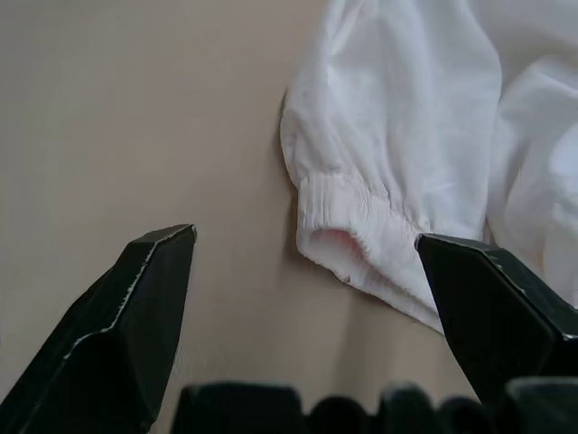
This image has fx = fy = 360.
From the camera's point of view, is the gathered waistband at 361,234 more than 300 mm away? No.
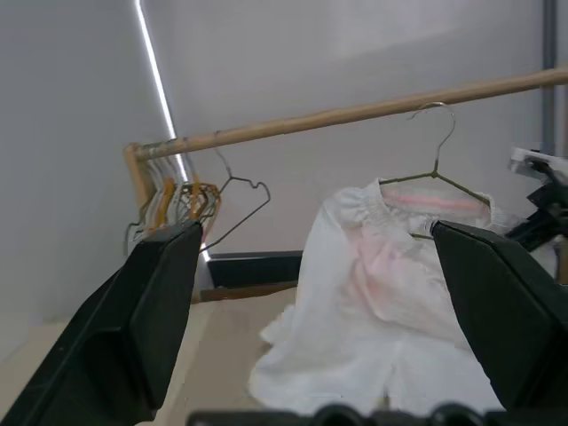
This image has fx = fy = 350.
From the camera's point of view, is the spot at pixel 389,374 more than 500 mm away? No.
